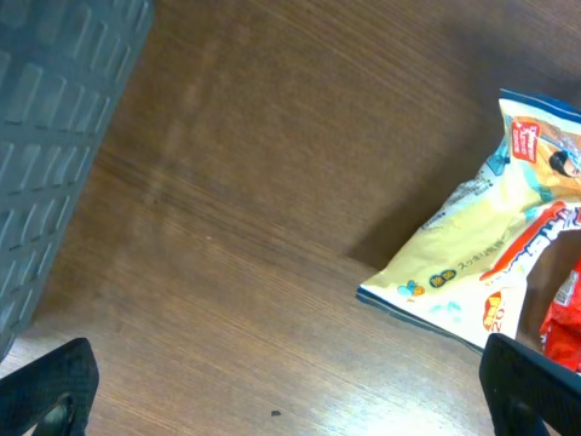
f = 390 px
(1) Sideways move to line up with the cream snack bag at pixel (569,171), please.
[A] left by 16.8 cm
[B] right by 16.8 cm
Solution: B
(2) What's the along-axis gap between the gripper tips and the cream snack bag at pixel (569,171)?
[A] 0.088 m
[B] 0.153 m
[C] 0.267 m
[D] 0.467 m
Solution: B
